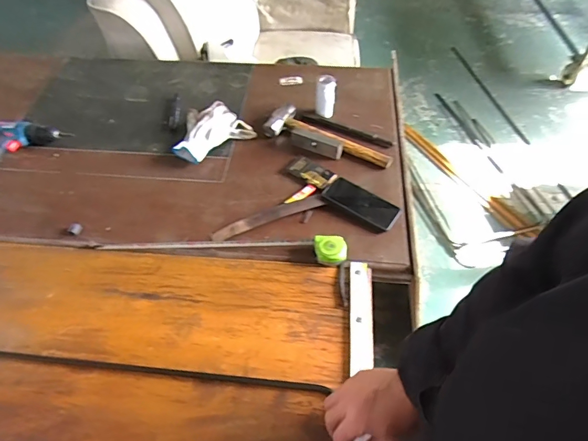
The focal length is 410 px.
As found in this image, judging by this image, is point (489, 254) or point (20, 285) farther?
point (489, 254)

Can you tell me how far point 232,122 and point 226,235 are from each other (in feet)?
1.070

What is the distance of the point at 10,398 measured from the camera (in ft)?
2.115

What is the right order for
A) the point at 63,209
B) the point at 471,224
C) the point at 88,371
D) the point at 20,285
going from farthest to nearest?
the point at 471,224, the point at 63,209, the point at 20,285, the point at 88,371

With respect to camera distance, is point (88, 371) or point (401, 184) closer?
point (88, 371)

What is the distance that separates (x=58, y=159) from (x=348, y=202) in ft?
2.304

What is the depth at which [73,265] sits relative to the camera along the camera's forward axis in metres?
0.784

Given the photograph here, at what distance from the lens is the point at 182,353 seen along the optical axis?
2.242 feet

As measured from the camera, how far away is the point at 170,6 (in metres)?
1.376

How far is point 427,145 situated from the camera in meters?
2.068

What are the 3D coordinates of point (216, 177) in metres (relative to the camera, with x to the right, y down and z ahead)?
(-0.177, -0.098, 0.923)

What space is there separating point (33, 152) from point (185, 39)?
713mm

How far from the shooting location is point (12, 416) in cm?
62.9

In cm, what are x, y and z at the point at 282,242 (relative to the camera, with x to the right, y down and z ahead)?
(-2.3, 4.3, 80.3)

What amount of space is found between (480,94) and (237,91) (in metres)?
1.714

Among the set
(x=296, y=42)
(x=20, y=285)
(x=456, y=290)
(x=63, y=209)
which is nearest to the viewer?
(x=20, y=285)

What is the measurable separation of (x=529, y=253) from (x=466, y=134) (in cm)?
193.6

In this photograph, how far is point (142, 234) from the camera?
83.0 centimetres

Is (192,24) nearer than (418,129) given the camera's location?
Yes

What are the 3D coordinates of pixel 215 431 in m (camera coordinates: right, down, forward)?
(-0.118, 0.317, 0.614)

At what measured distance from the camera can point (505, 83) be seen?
235.6 cm

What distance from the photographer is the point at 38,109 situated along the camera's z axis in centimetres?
109.0

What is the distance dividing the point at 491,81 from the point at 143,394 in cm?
246.9
